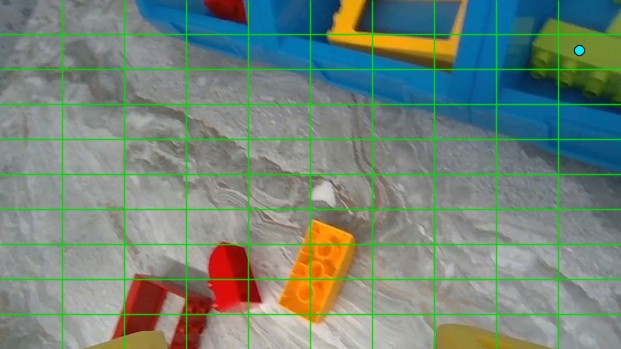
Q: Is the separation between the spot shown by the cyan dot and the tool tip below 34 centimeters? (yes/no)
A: Yes.
